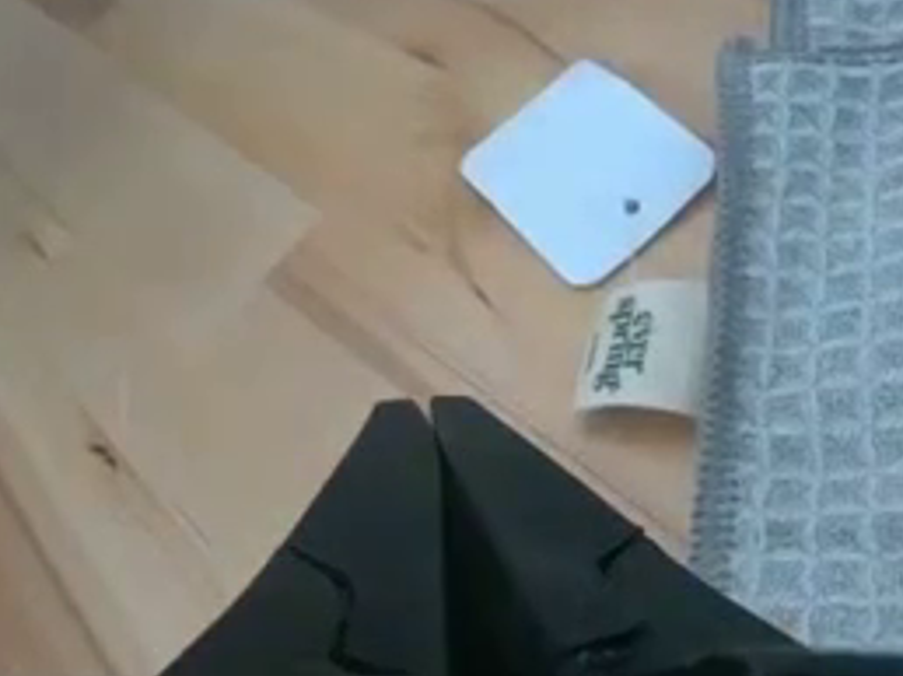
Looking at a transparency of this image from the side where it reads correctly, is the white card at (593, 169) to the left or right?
Right.
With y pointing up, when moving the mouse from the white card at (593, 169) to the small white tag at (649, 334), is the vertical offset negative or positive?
Negative.
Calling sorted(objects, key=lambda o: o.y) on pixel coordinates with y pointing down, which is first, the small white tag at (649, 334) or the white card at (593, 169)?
The white card.
